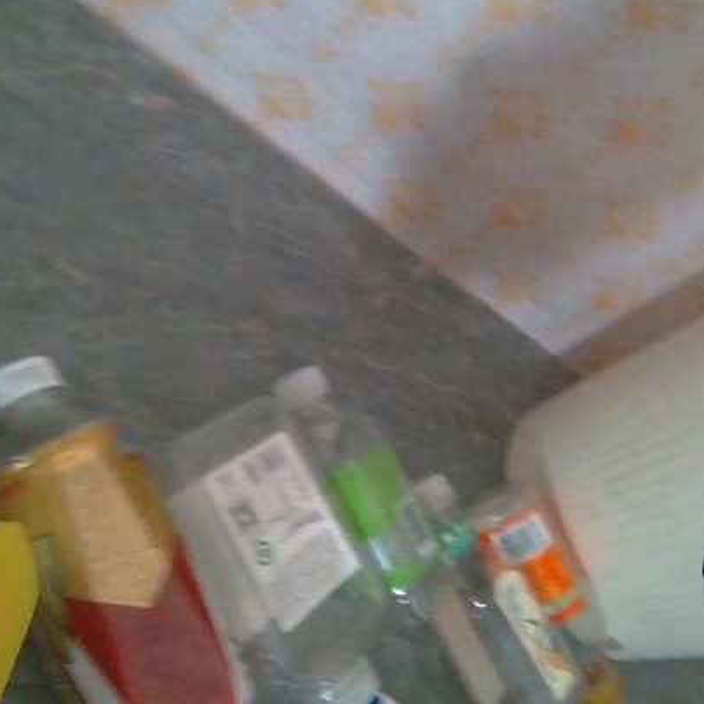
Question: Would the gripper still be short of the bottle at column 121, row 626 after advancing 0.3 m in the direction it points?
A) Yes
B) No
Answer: B

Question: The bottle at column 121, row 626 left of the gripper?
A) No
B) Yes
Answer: B

